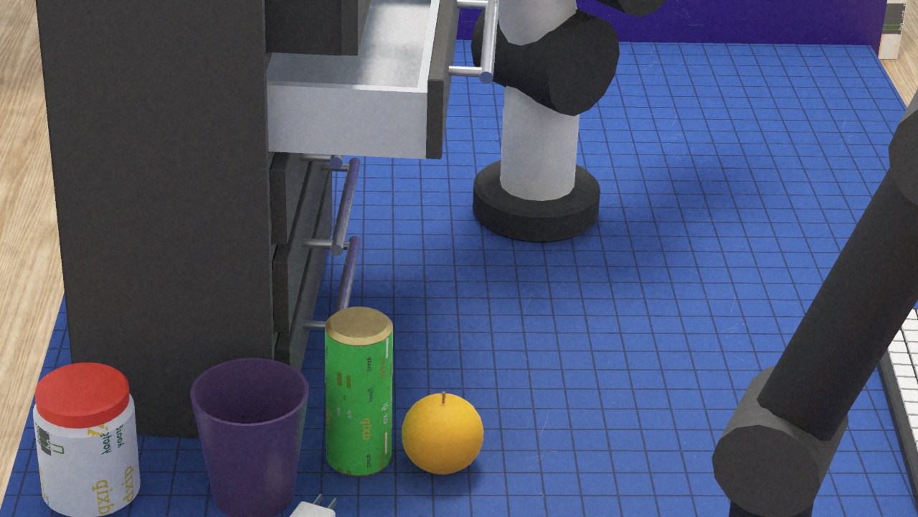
The can at (358, 390) is at a depth of 1.37 m.
The cup at (254, 450) is at a depth of 1.32 m.
The jar at (86, 440) is at a depth of 1.32 m.
The point at (361, 381) is at a depth of 1.37 m.
The point at (699, 166) is at a depth of 1.91 m.
The point at (160, 57) is at a depth of 1.28 m.
